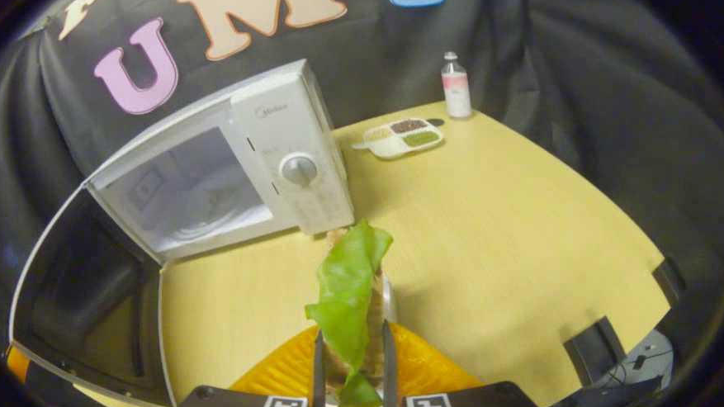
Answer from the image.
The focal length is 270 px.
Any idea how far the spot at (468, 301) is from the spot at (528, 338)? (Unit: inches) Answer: 3.5
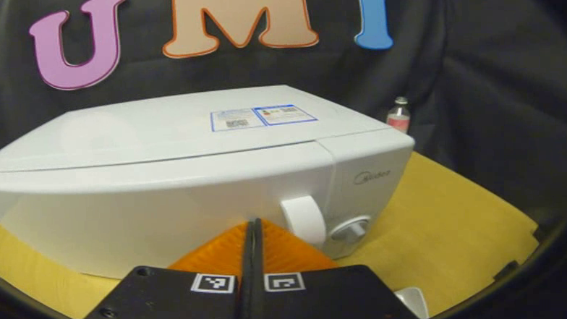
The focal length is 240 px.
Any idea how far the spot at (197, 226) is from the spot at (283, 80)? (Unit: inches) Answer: 18.5
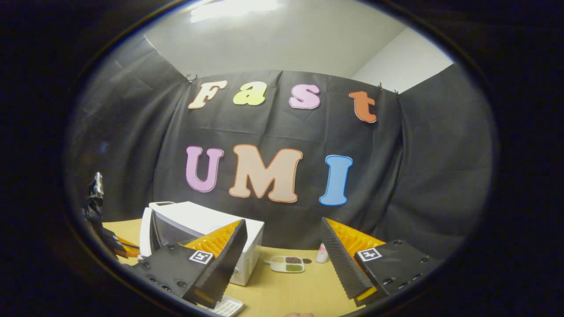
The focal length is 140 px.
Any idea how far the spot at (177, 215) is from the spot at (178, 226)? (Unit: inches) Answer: 3.2
